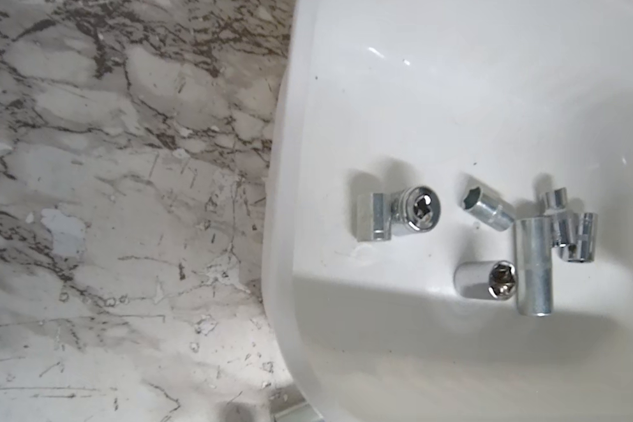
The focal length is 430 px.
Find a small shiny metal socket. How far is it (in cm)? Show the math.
Location: (487, 207)
Edges: (465, 195), (513, 223)
Size in pixels = √((513 - 465)² + (223 - 195)²) = 56 px
True size ≈ 2.9 cm
Distance from the camera = focal length · true size / size in pixels = 430 · 2.9 / 56 = 22.3 cm
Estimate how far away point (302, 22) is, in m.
0.12
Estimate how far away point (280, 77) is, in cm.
18.6
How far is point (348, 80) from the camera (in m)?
0.19
